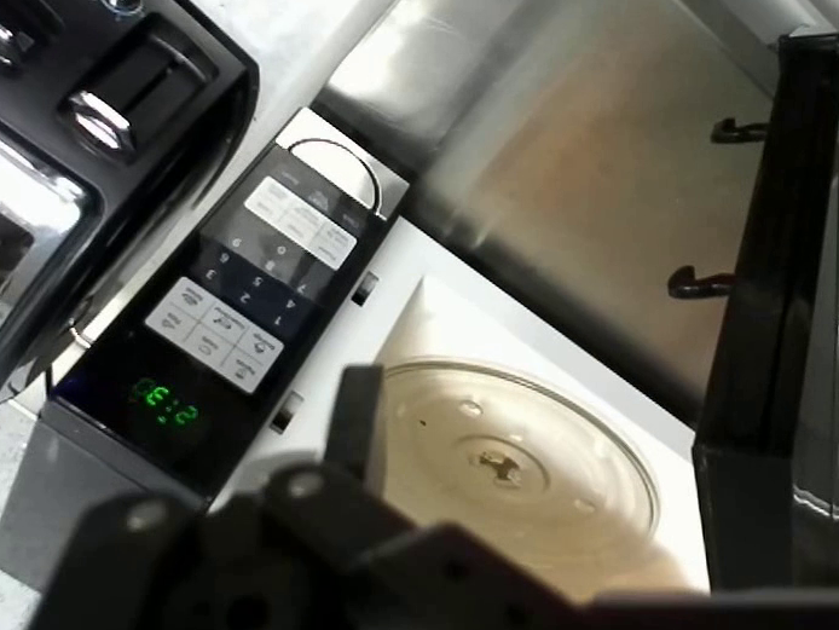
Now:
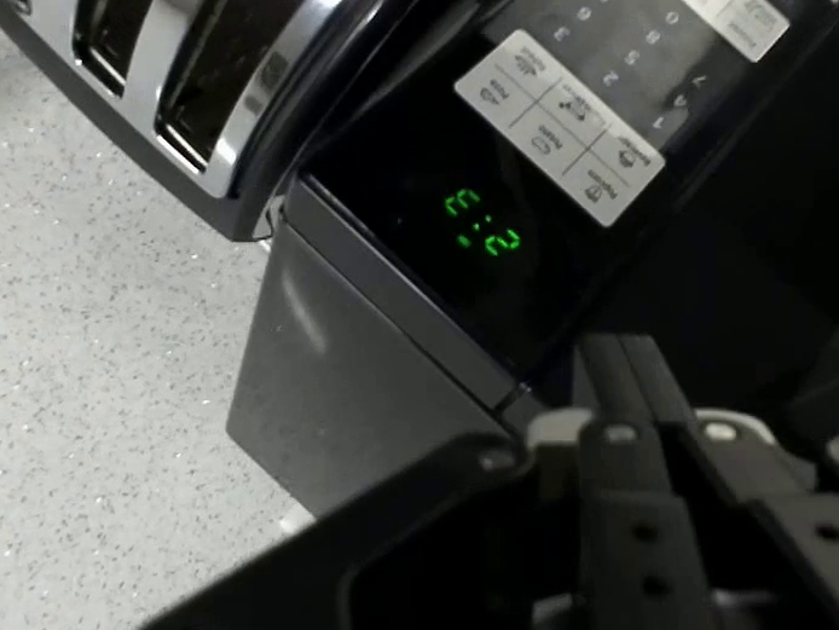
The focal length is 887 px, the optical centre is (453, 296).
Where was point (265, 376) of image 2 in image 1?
[25, 515]
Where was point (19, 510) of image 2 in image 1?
out of view
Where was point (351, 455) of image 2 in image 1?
hidden
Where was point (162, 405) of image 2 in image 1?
out of view
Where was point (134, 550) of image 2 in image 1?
out of view
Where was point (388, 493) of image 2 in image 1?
on the gripper
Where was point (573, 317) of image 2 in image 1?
[235, 452]
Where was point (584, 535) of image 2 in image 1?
on the gripper
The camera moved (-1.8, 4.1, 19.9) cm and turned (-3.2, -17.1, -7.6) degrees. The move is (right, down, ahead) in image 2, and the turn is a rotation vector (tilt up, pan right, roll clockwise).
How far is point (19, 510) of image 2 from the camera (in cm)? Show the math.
In image 1: out of view, so can't triangulate
Estimated depth ~ 65.2 cm
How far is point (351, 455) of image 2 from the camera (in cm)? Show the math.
In image 1: hidden, so can't triangulate
Estimated depth ~ 41.1 cm
